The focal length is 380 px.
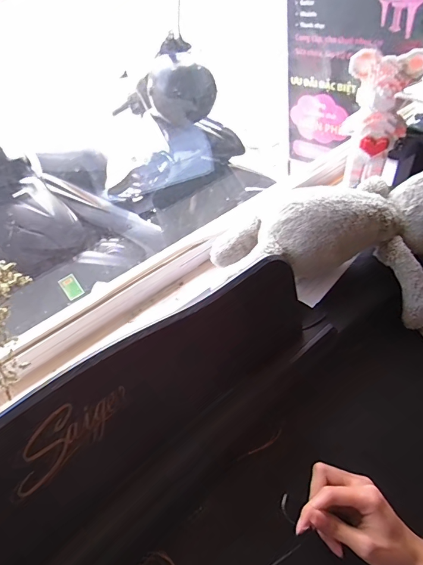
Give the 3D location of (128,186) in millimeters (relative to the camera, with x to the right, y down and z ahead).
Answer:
(-362, -417, 1715)

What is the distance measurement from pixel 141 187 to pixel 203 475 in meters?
1.414

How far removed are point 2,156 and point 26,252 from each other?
0.263m

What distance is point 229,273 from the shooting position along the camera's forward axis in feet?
1.727

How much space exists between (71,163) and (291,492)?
1635mm

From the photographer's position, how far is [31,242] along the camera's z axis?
1.121 metres

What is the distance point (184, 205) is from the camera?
1.679 meters

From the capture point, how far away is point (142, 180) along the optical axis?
167.7cm

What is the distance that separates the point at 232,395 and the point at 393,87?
2.410 feet

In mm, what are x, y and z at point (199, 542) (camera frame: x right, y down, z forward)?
(-15, 313, 441)

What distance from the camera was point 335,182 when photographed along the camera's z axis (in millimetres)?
1068

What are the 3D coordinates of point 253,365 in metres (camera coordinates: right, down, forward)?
(0.055, 0.108, 0.488)

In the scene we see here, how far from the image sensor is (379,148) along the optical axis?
88.7cm

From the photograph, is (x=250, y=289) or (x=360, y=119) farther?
(x=360, y=119)

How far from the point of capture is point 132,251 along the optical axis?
1741 mm

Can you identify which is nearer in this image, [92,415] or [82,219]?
[92,415]

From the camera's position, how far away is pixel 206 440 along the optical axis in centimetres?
48.9

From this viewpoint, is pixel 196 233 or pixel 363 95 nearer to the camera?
pixel 363 95

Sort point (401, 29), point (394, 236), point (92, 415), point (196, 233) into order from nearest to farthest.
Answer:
point (92, 415)
point (394, 236)
point (196, 233)
point (401, 29)

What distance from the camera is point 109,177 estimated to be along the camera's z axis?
5.630 ft

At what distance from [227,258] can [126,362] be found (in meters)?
0.235

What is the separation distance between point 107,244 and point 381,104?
1245 millimetres

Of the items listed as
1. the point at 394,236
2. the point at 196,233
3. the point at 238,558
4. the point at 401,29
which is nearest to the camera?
the point at 238,558
